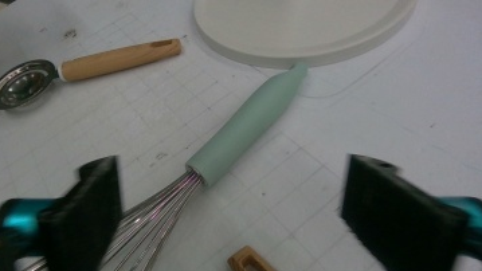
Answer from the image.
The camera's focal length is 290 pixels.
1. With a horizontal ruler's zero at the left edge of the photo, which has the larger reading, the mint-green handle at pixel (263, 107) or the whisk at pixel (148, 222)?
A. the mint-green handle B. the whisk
A.
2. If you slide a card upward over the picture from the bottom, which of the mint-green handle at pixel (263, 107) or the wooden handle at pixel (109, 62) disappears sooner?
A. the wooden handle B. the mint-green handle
B.
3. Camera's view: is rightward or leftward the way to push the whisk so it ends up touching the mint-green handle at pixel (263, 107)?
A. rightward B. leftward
A.
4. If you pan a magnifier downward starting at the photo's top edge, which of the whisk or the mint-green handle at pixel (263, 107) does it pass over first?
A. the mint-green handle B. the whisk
A.
